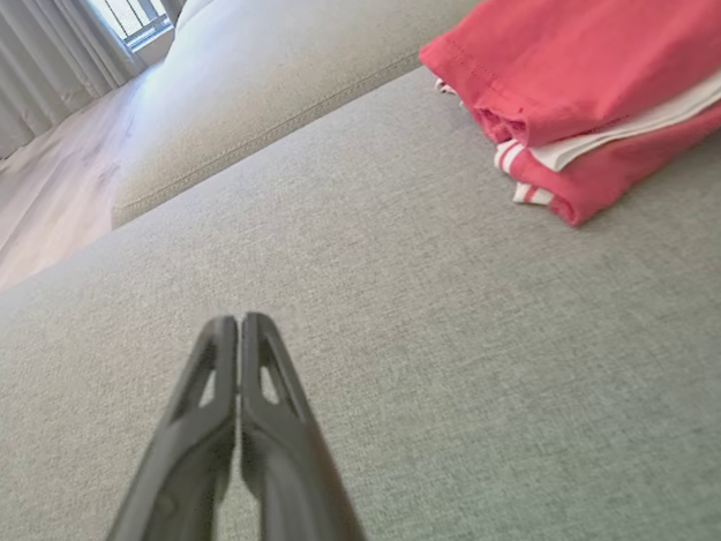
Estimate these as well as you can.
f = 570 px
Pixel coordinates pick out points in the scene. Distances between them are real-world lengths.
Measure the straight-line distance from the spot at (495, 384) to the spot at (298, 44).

22.5 inches

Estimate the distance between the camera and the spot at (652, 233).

8.4 inches

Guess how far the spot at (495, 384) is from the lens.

7.4 inches

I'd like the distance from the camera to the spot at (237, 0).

45.0 inches

